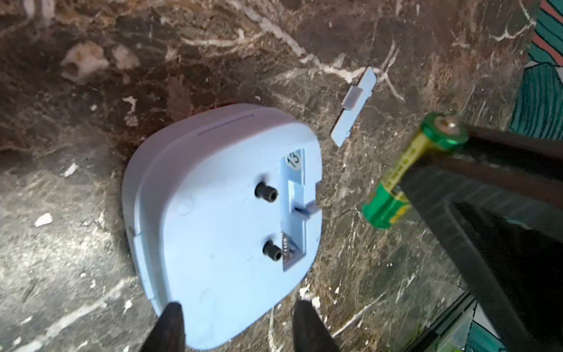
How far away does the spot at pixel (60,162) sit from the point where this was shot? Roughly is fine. Close to 12 centimetres.
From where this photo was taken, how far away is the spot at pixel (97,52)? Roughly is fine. Looks like 11 centimetres.
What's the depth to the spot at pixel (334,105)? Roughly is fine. Roughly 23 centimetres.
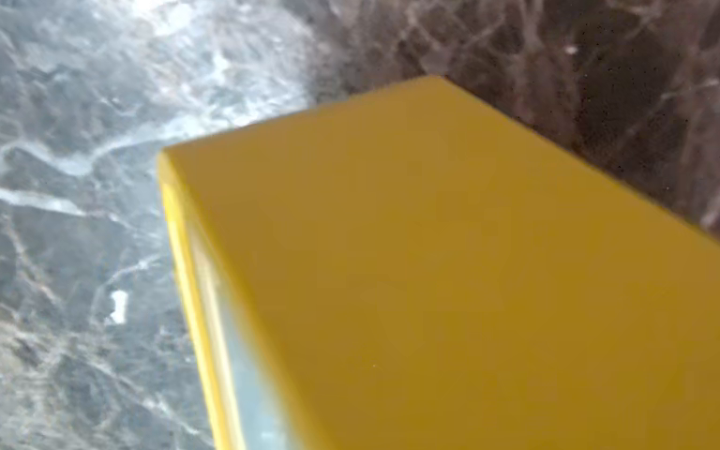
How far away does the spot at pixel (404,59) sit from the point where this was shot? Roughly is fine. Close to 11 centimetres.
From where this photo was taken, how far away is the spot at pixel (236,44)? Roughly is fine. Looks like 12 centimetres.
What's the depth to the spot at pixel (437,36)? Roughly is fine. Roughly 11 centimetres.
